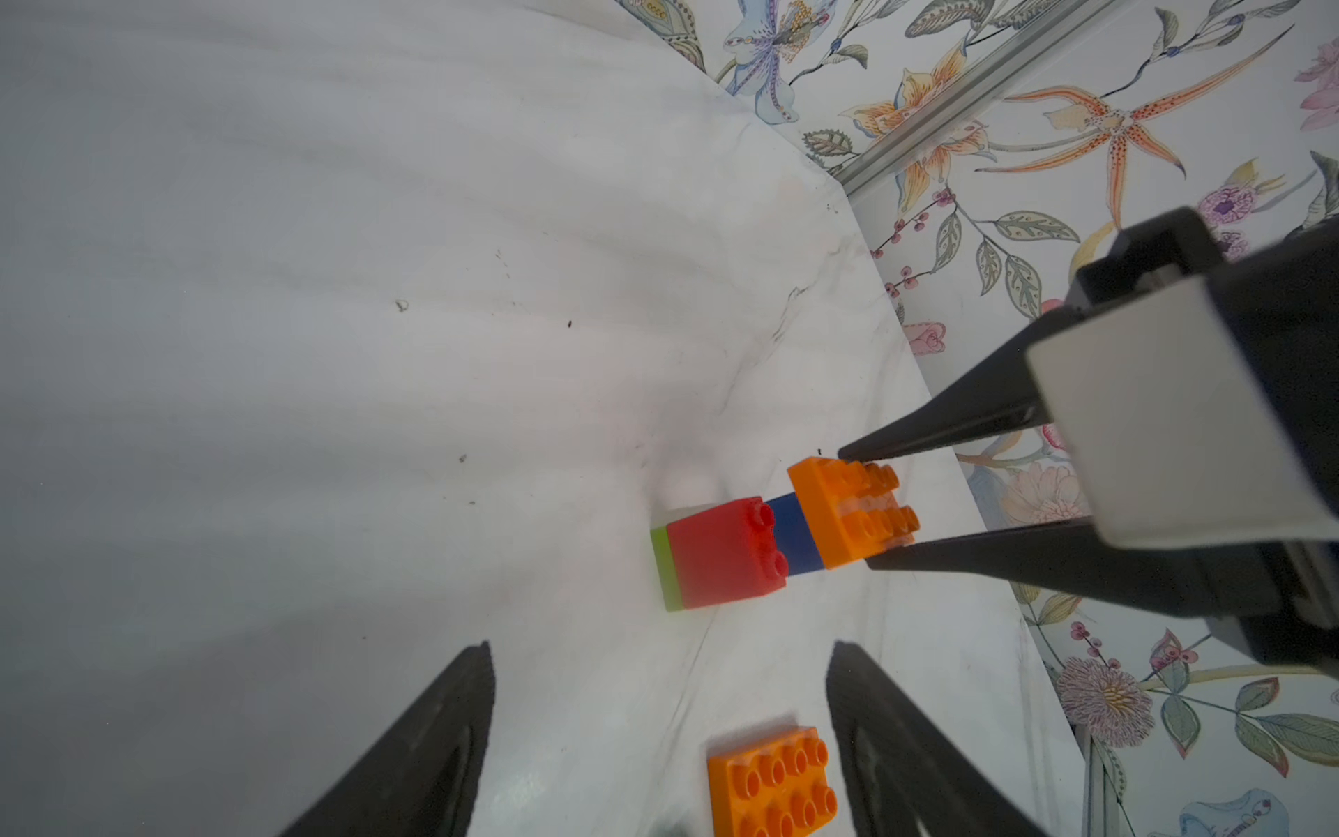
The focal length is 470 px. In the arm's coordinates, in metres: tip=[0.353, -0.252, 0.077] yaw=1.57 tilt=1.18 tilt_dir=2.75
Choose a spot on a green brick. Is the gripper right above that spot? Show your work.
Green brick: pixel (667, 570)
Spot straight below the gripper: (506, 688)
Error right in the picture ≈ 0.059 m
Error up in the picture ≈ 0.040 m
Picture right, in the arm's axes = (cos(yaw), sin(yaw)) = (cos(1.57), sin(1.57)) = (0.001, 1.000)
Picture up, in the arm's axes = (-sin(yaw), cos(yaw)) = (-1.000, 0.001)
Move = error right × picture right + error up × picture up = 0.059 × (0.001, 1.000) + 0.040 × (-1.000, 0.001) = (-0.040, 0.059) m
New position = tip + move = (0.353, -0.252) + (-0.040, 0.059) = (0.313, -0.193) m
Length of the move = √((-0.040)² + 0.059²) = 0.071 m
Lined up (within 0.02 m)? 0.071 ≥ 0.02, so no
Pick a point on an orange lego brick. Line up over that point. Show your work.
Orange lego brick: pixel (858, 521)
Spot straight below the gripper: (506, 688)
Error right in the picture ≈ 0.058 m
Error up in the picture ≈ 0.038 m
Picture right, in the arm's axes = (cos(yaw), sin(yaw)) = (cos(1.57), sin(1.57)) = (0.001, 1.000)
Picture up, in the arm's axes = (-sin(yaw), cos(yaw)) = (-1.000, 0.001)
Move = error right × picture right + error up × picture up = 0.058 × (0.001, 1.000) + 0.038 × (-1.000, 0.001) = (-0.038, 0.058) m
New position = tip + move = (0.353, -0.252) + (-0.038, 0.058) = (0.315, -0.194) m
Length of the move = √((-0.038)² + 0.058²) = 0.069 m
Lined up before moving (within 0.02 m)? 0.069 ≥ 0.02, so no
